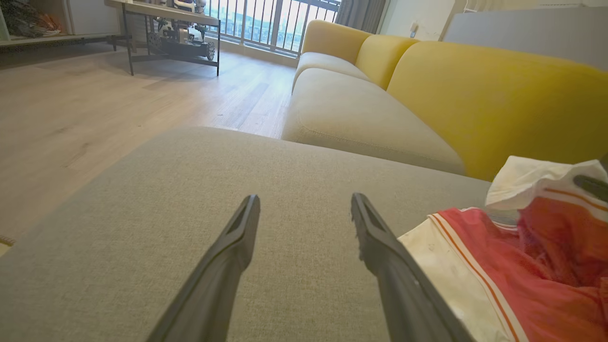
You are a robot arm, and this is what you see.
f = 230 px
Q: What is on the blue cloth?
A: The cloth is red and white, not blue, and nothing is clearly on it.
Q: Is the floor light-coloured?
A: Yes, it is.
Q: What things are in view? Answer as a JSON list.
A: ["sofa", "red and white cloth", "gripper fingers", "table", "window", "railing", "curtain", "floor"]
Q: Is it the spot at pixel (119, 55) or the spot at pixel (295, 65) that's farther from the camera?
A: the spot at pixel (295, 65)
